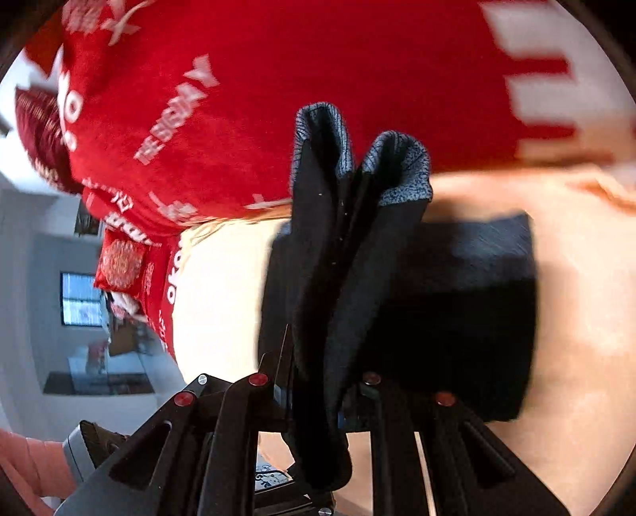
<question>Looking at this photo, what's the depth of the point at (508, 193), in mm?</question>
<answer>159</answer>
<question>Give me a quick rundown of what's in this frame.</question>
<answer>A black gripper is holding a folded black cloth item with a grey edge, and more black and grey fabric lies behind it on a pale orange surface. Red fabric with white lettering and red cushions are around it. A room with a window shows sideways at the left, and part of a hand is at the lower left.</answer>
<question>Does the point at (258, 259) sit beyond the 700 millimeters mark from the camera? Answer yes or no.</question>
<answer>No</answer>
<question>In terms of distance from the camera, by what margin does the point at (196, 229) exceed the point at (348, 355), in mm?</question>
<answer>523</answer>
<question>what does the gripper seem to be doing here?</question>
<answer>Picking up or folding a piece of fabric</answer>
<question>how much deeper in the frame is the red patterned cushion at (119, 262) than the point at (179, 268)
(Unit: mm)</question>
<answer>470</answer>
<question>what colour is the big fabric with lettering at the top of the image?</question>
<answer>Red with white lettering</answer>
